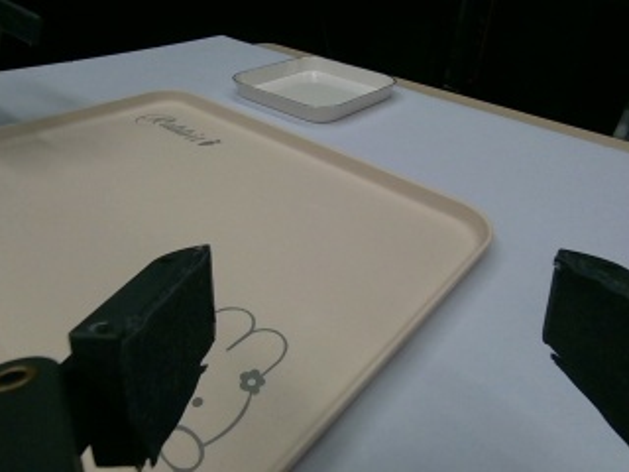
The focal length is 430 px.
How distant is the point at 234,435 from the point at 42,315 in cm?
12.6

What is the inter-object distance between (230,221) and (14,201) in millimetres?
155

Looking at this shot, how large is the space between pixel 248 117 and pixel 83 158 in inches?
5.67

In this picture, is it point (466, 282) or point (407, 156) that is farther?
point (407, 156)

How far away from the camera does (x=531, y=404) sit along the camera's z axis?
189mm

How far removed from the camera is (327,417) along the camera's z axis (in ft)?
0.562

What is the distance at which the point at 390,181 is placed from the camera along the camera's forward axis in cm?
32.1

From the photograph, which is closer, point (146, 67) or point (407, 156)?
point (407, 156)

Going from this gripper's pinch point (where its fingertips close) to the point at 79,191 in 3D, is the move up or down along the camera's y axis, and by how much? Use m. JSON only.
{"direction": "up", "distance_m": 0.039}

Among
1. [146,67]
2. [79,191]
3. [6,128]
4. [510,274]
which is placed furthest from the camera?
[146,67]

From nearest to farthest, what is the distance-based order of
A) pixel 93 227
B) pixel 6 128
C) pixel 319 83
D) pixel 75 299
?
pixel 75 299 < pixel 93 227 < pixel 6 128 < pixel 319 83

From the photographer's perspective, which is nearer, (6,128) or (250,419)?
(250,419)

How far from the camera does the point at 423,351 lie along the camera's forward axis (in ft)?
0.701

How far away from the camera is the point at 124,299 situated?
72 mm

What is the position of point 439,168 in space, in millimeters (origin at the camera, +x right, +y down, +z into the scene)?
(109, -59, 366)

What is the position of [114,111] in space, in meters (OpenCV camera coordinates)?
(-0.197, -0.124, 0.432)

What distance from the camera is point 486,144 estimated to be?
400 mm

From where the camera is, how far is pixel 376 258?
0.262 m

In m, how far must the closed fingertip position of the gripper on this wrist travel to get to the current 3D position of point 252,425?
0.104

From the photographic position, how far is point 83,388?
0.064 meters

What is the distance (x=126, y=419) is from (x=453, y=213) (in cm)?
26.3

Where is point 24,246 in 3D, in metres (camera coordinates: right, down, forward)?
(-0.177, 0.007, 0.270)

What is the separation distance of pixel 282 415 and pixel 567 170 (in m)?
0.326

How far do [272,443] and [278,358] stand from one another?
1.60 inches

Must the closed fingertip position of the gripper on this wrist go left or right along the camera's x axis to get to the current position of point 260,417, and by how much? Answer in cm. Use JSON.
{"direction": "left", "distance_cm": 3.7}

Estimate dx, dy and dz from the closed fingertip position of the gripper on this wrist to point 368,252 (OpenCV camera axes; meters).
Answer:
(0.019, 0.004, 0.154)

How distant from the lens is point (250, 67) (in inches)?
22.73
